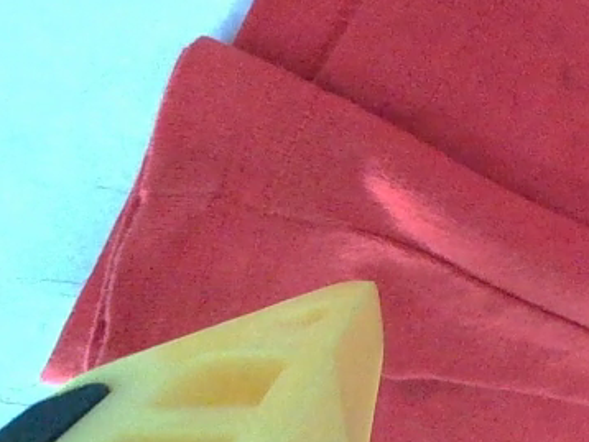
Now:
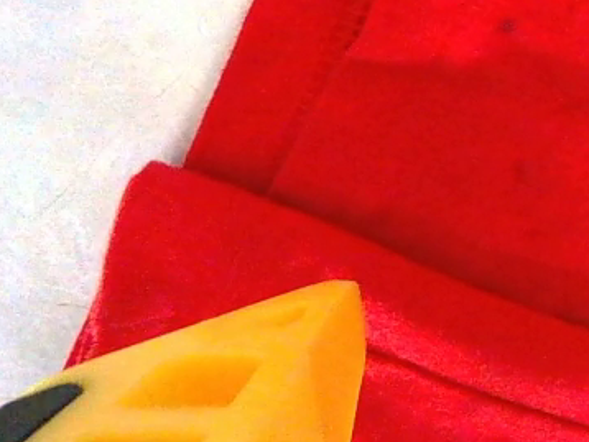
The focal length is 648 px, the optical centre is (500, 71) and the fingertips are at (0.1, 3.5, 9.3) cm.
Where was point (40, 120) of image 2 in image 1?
out of view
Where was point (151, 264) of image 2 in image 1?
[196, 140]
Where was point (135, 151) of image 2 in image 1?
[187, 27]
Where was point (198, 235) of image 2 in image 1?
[244, 115]
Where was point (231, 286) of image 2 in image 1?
[275, 167]
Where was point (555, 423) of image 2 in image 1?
[578, 330]
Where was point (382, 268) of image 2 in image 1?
[425, 163]
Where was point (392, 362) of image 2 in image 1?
[427, 256]
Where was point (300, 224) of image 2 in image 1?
[348, 109]
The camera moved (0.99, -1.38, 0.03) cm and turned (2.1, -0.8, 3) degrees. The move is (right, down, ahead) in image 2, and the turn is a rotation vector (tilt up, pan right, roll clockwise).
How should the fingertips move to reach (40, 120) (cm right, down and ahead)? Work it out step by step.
In image 1: out of view, so can't triangulate
Depth by eye ≈ 10.7 cm
Right of the camera = (x − centre x) × depth ÷ focal length = (40 − 500) × 10.7 ÷ 648 = -7.6 cm
Down from the camera = (y − centre y) × depth ÷ focal length = (120 − 71) × 10.7 ÷ 648 = 0.8 cm
From the fingertips = (right, down, depth) − fingertips = (-7.6, 0.8, 10.7) − (0.1, 3.5, 9.3) = (-7.7, -2.7, 1.4) cm
Would the fingertips close on that exact spot? no
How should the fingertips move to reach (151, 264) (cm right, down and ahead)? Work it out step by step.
In image 1: (196, 140)
Lens distortion: small
Without the rotation = (196, 140) rotated by (-2.1, 0.8, -3) degrees = (210, 179)
Disparity in y = 179 − 264 = -85 px
Pixels from centre = 179 − 71 = 108 px
Depth = (focal length × move down − pixels from centre × move ahead) ÷ disparity = (648 × (-1.38) − 108 × 0.03) ÷ (-85) = (-894.24 − 3.24) ÷ (-85) = -897.48 ÷ (-85) = 10.6 cm
Right of the camera = (x − centre x) × depth ÷ focal length = (151 − 500) × 10.6 ÷ 648 = -5.7 cm
Down from the camera = (y − centre y) × depth ÷ focal length = (264 − 71) × 10.6 ÷ 648 = 3.2 cm
From the fingertips = (right, down, depth) − fingertips = (-5.7, 3.2, 10.6) − (0.1, 3.5, 9.3) = (-5.8, -0.3, 1.3) cm
Would the fingertips close on that exact spot? no
